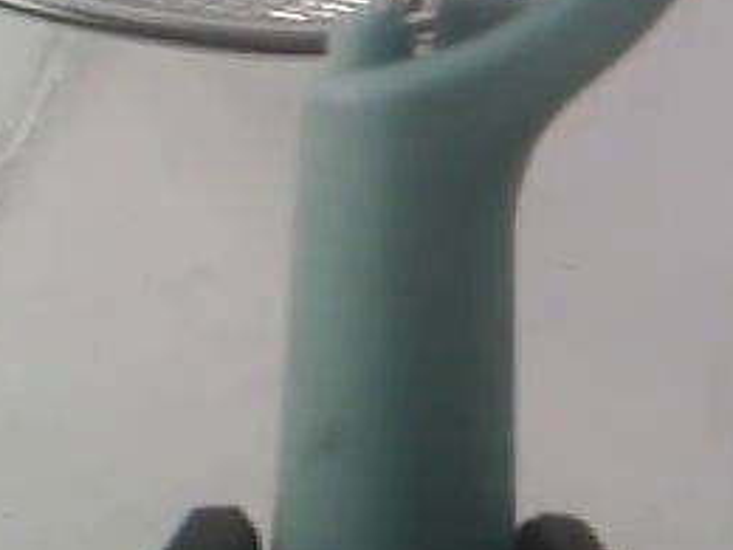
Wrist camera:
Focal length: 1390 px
The peeler handle near 401,492 is at a depth of 10.3 cm.
The real-world distance between the peeler handle near 401,492 and point 711,534 is approximately 20.2 cm.
The segment joining point 69,427 and point 215,207 has a length of 5.9 cm.
Measured point to point, point 195,74 and point 139,396 are 7.2 cm apart.
Looking through the camera, point 195,74 is about 30.9 cm away.
Looking through the camera, point 711,534 is about 28.9 cm away.
Seen from the camera, point 116,342 lies at a depth of 30.9 cm.
